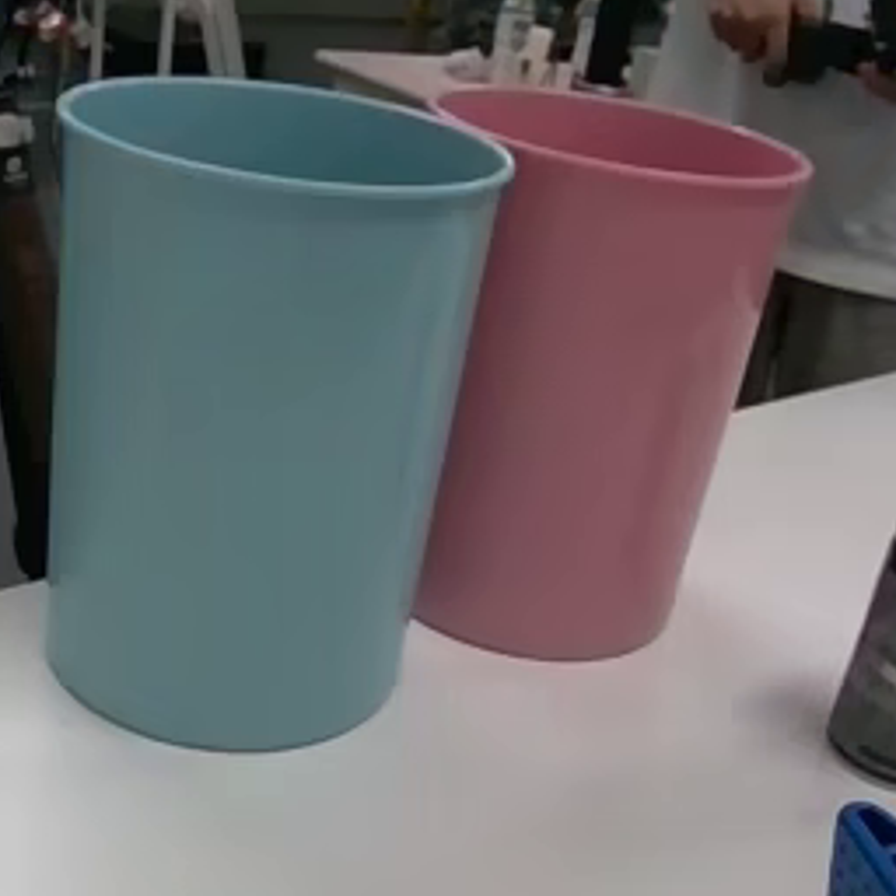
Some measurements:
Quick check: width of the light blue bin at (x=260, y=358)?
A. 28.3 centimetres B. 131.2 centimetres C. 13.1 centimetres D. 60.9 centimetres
C
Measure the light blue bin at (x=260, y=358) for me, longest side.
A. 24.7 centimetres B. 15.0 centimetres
A
